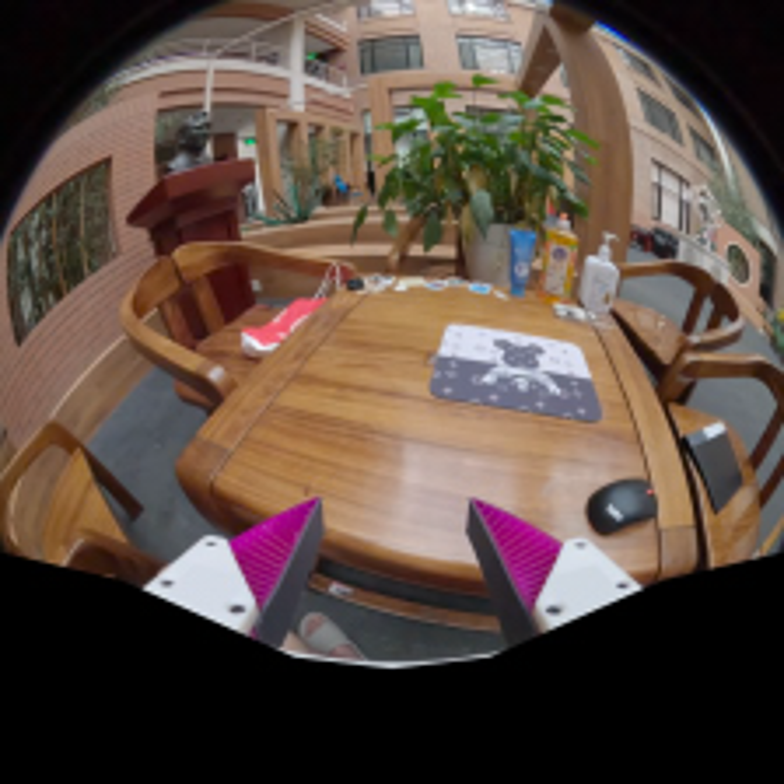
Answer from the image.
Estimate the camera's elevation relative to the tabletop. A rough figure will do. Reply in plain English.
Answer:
The lens's height over the tabletop is 271 mm.
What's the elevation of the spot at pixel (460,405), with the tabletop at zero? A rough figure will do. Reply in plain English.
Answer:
Relative to the tabletop, the height of the spot at pixel (460,405) is 0 mm.
